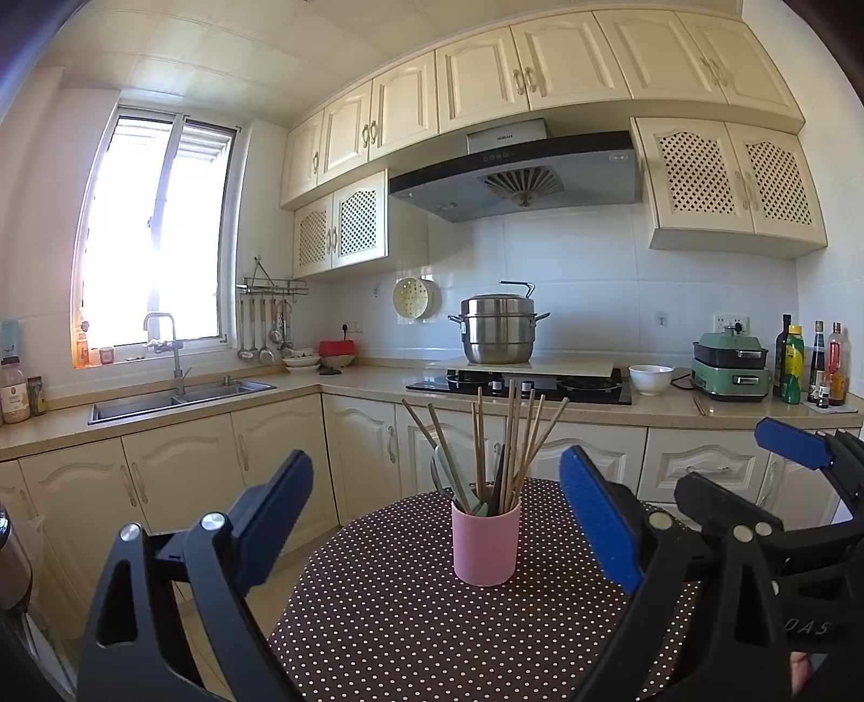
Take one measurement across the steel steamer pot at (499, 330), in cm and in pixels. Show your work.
Physical size ≈ 29.3 cm
Edges: (462, 348), (534, 311)
Size in the image = √((534 - 462)² + (348 - 311)²) = 81 px
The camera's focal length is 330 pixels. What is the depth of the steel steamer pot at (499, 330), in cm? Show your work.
Distance = focal length · physical size / size in the image = 330 · 29.3 / 81 = 119.4 cm
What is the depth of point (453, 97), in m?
1.01
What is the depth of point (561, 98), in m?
0.81
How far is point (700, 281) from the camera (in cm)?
99.2
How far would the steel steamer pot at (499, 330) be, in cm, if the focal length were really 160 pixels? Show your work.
Distance = focal length · physical size / size in the image = 160 · 29.3 / 81 = 57.9 cm
